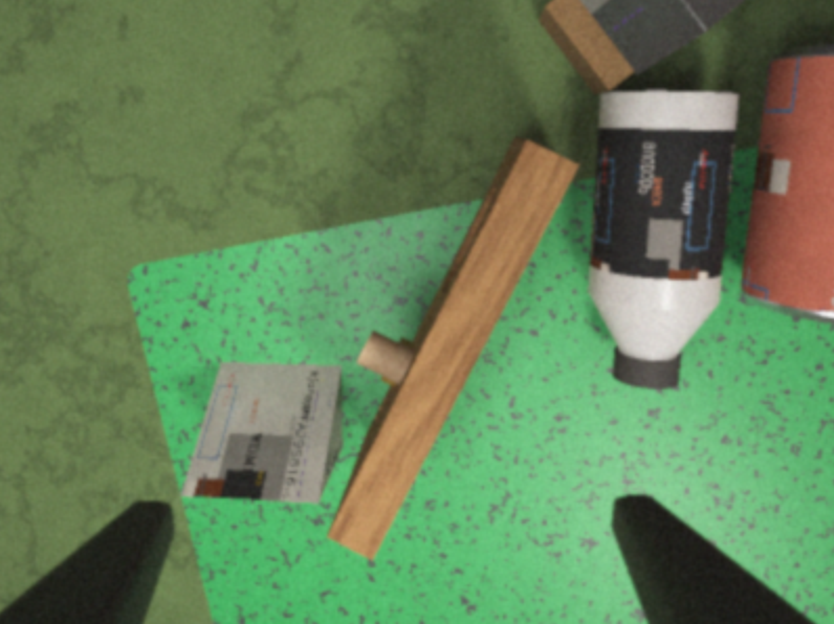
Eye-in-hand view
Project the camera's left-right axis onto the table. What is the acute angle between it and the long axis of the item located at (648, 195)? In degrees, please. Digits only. 88
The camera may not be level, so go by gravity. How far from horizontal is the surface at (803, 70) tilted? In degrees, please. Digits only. 60
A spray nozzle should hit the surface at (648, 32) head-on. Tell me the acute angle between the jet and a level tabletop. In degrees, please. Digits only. 25
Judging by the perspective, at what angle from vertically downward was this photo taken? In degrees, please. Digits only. 15
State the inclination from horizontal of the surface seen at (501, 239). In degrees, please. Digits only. 0
